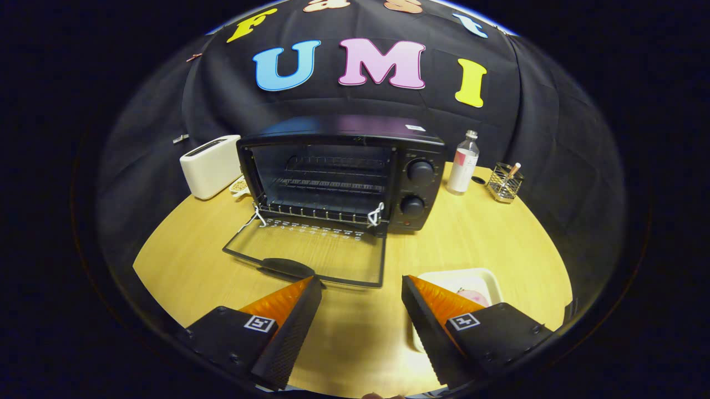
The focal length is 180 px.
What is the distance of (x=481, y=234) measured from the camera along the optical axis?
31.9cm

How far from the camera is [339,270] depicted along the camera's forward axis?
0.261 metres

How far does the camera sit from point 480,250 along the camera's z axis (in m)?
0.283

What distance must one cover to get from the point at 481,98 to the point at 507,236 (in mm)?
757

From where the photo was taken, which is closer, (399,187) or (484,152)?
(399,187)

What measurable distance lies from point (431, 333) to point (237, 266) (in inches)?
12.35

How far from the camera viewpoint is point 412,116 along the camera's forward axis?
65.9 cm

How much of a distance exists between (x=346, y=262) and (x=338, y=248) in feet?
0.109

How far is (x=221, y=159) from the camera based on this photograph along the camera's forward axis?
15.60 inches

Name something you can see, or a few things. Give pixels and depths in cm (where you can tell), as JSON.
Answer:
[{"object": "small dish", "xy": [239, 185], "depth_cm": 44.0}, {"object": "dark handle", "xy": [285, 267], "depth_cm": 21.9}, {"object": "white tray", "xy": [471, 279], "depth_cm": 23.4}, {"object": "wire holder", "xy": [504, 182]}, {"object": "wire rack", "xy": [326, 185]}, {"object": "black toaster oven", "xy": [344, 172]}]

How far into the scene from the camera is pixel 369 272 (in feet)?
0.847

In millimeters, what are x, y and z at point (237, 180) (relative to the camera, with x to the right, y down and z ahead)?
(-374, -93, 459)

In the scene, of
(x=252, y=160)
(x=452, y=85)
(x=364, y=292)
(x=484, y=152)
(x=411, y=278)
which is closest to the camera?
(x=411, y=278)

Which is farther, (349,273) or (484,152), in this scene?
(484,152)

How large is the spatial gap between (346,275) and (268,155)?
0.284 metres

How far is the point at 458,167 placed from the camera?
0.422m

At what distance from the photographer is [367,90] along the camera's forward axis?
1.942 ft

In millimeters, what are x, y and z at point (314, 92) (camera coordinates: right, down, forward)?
(-191, -542, 593)
